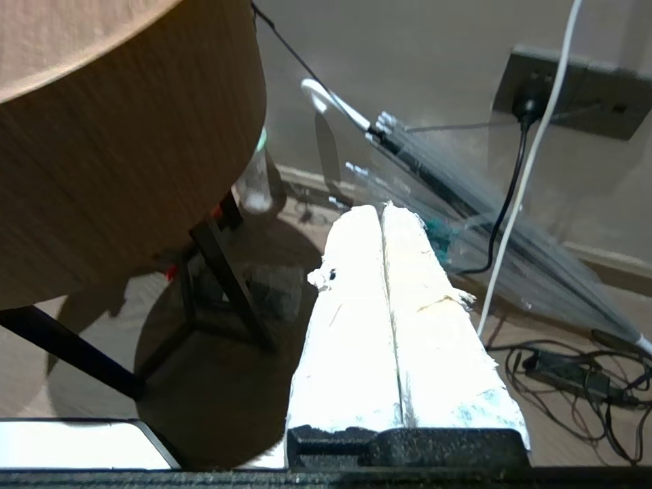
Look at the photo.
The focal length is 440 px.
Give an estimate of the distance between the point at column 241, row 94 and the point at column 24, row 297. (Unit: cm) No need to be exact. Approximately 21 cm.
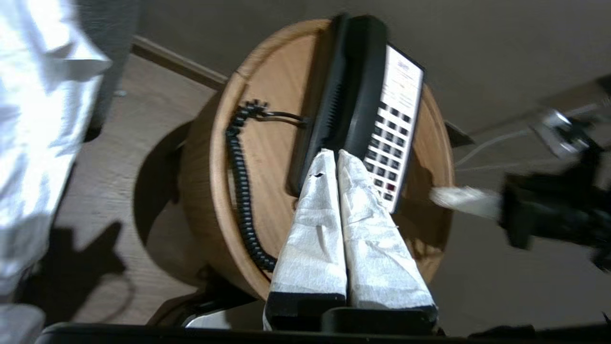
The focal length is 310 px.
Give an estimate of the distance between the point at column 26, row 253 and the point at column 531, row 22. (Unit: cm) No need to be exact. Approximately 70 cm.
